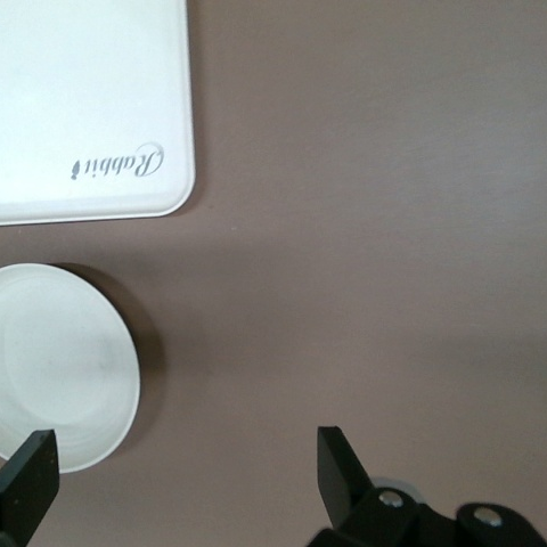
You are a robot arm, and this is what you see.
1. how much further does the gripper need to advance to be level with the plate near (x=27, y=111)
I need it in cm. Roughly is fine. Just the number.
25
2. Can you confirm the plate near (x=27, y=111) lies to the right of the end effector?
nope
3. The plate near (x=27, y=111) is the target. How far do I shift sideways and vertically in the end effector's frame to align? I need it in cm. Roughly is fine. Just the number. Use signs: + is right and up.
(-16, 18)
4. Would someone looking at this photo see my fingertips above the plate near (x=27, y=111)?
nope
